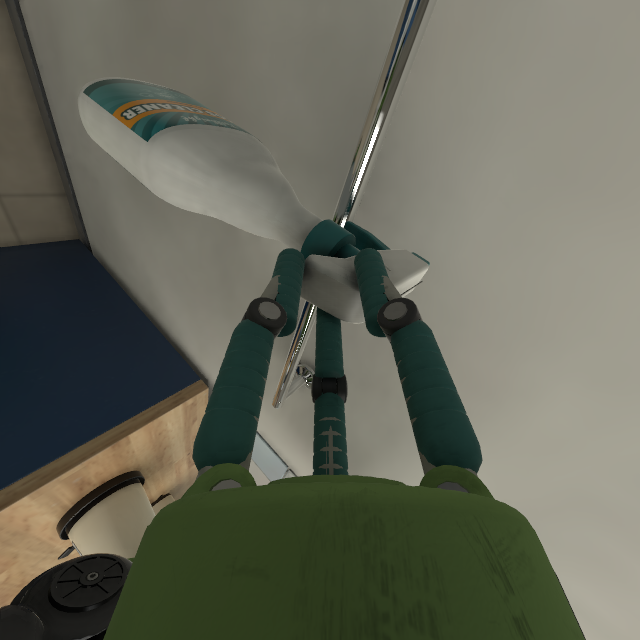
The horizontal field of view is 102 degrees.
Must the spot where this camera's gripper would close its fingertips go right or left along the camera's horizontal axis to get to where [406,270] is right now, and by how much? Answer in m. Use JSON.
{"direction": "right", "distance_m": 0.046}

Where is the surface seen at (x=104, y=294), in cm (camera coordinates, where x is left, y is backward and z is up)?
(74.2, -88.3, 8.8)

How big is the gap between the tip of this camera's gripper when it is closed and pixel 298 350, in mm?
198

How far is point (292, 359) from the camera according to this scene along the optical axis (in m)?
0.329

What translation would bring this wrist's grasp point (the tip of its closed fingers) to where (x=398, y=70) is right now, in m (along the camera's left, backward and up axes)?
(-0.043, -0.027, 0.137)

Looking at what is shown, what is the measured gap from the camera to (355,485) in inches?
1.41

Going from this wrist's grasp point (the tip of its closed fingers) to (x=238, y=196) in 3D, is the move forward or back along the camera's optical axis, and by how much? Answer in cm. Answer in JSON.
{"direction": "forward", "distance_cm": 3.1}

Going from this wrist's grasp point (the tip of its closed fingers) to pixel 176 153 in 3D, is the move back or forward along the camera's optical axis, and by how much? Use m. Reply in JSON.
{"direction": "forward", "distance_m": 0.027}

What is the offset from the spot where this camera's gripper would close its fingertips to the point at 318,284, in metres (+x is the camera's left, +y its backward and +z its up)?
(0.005, 0.000, 0.004)

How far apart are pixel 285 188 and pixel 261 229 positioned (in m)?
0.031

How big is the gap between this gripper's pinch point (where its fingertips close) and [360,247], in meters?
0.079

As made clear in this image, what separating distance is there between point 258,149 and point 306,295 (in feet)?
0.435

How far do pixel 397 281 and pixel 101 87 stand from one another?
0.806 ft

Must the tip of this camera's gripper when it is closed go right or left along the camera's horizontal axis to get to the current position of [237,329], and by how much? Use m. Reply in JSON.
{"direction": "left", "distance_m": 0.031}

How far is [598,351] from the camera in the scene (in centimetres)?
20.3

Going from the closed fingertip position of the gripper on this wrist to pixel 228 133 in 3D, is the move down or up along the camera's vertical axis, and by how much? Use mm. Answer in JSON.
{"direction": "up", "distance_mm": 117}

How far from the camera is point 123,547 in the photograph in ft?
1.900

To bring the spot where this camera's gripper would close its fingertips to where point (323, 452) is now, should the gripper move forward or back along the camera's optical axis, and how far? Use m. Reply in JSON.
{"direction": "back", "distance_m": 0.030}

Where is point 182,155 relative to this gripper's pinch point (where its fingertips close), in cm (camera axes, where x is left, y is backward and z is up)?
(8.9, -2.7, 8.6)

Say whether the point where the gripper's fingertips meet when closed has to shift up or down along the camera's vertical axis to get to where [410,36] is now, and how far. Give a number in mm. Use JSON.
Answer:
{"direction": "up", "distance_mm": 148}
